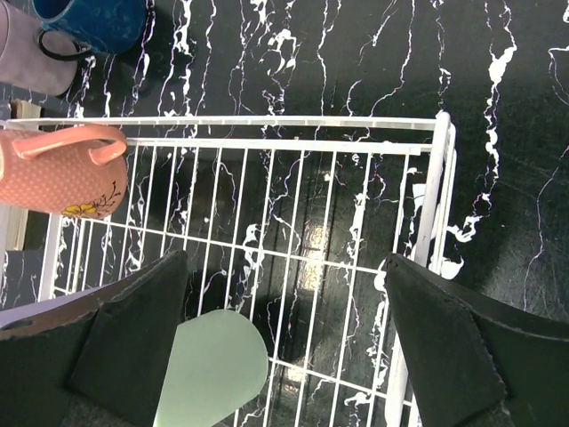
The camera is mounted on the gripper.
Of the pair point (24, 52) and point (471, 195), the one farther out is point (24, 52).
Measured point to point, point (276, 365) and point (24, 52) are 45cm apart.
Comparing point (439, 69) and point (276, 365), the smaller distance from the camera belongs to point (439, 69).
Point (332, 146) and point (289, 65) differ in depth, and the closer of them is point (332, 146).
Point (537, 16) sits 25cm from the camera.
